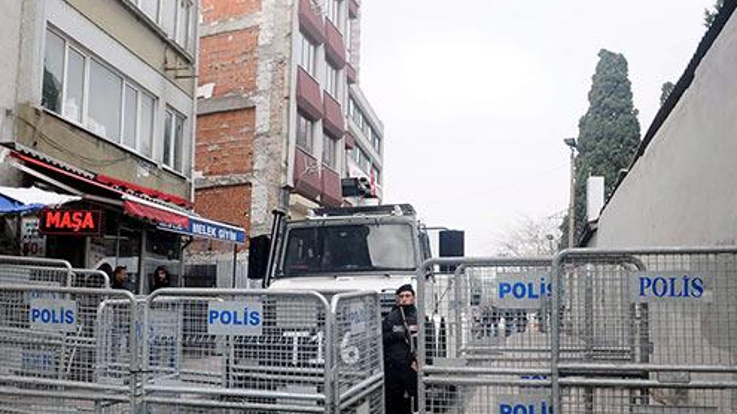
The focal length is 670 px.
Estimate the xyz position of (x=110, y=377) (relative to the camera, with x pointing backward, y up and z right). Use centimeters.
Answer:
(-535, -140, -212)

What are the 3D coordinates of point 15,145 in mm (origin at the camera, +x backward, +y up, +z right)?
(-10151, 963, -5472)

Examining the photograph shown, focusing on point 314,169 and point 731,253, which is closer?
point 731,253

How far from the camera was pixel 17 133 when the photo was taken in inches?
409

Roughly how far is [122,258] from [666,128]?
1030cm

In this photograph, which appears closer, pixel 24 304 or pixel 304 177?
pixel 24 304

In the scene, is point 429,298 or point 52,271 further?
point 52,271

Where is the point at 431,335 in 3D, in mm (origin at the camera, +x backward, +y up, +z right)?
(-5182, -992, 477)

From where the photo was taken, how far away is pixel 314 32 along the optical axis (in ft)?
85.9

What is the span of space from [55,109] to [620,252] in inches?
405

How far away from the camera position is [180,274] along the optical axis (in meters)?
15.6

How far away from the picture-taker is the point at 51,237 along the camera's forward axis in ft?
37.1

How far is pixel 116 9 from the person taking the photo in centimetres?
1361

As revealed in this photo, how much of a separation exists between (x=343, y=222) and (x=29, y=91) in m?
5.76

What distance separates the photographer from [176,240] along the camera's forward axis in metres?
16.4

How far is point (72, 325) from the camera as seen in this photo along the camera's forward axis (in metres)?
5.21

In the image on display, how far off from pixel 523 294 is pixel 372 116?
1673 inches

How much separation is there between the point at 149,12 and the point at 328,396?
13115 millimetres

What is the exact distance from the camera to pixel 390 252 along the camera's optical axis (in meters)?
8.74

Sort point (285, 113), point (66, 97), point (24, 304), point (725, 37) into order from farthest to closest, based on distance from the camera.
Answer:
1. point (285, 113)
2. point (66, 97)
3. point (725, 37)
4. point (24, 304)

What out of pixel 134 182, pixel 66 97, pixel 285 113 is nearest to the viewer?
pixel 66 97

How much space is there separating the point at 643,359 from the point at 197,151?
819 inches

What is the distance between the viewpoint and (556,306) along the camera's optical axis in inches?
189
